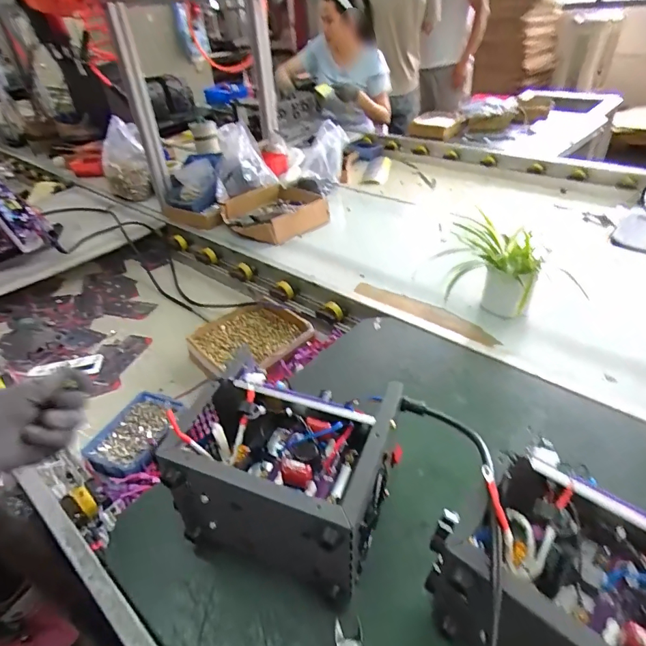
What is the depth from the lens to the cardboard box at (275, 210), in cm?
120.2
